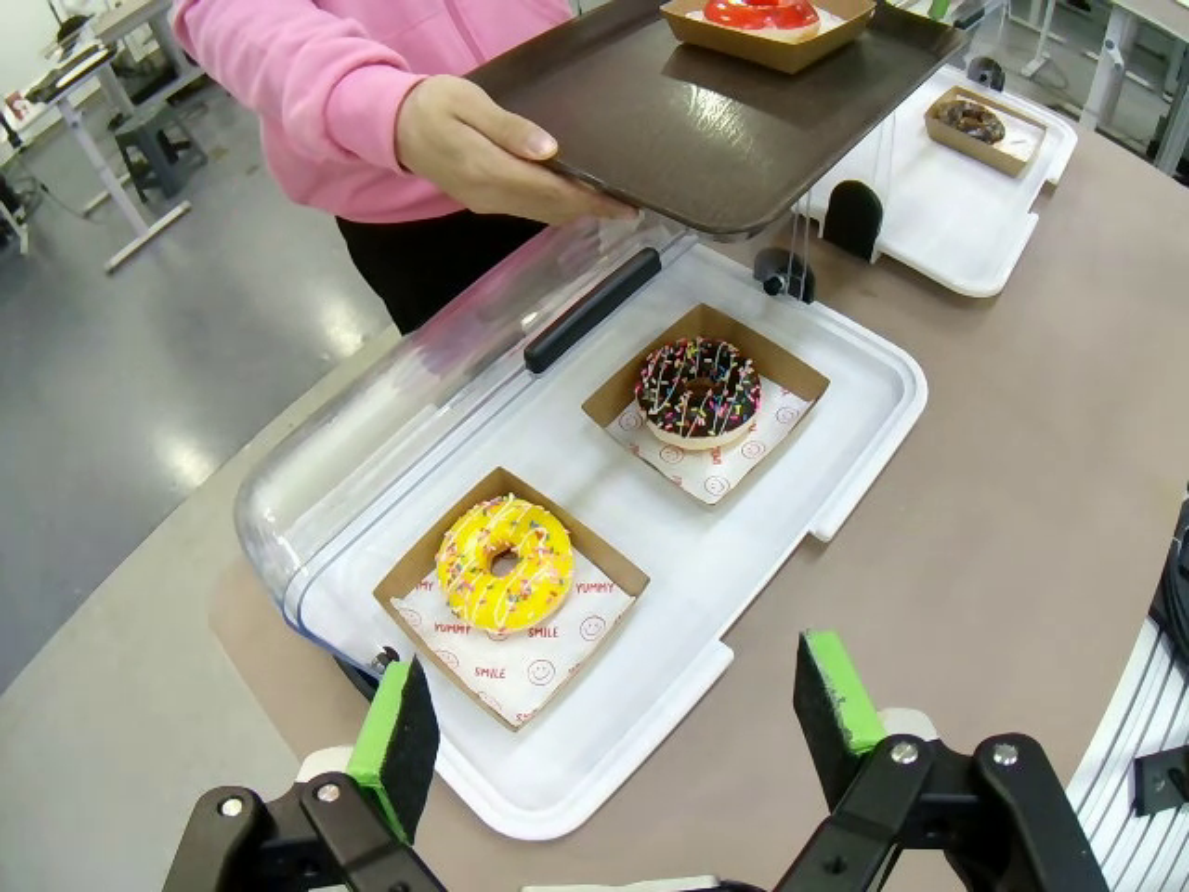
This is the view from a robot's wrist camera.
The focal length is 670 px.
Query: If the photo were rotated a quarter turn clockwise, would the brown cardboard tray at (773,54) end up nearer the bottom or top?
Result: bottom
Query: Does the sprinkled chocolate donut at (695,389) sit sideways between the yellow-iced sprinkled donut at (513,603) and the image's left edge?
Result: no
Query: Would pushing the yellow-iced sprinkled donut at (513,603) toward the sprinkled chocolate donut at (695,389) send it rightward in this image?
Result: yes
